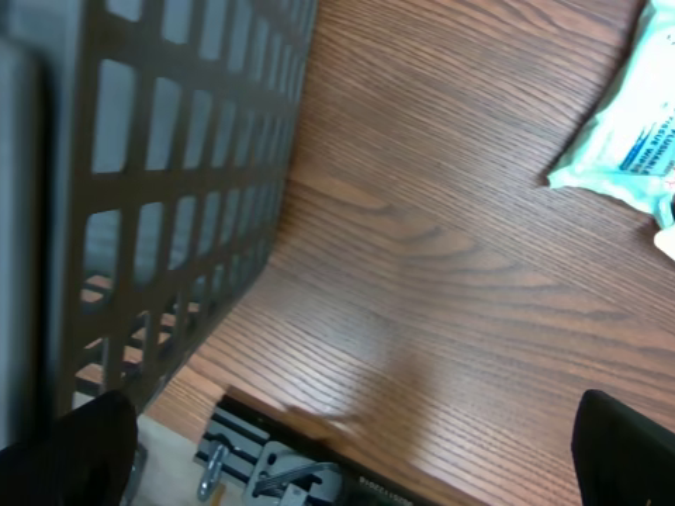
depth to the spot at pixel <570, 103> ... 30 centimeters
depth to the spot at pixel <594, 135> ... 27 centimeters
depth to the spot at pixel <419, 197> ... 33 centimeters
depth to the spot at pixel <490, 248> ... 32 centimeters
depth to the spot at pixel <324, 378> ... 37 centimeters
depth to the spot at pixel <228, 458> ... 37 centimeters
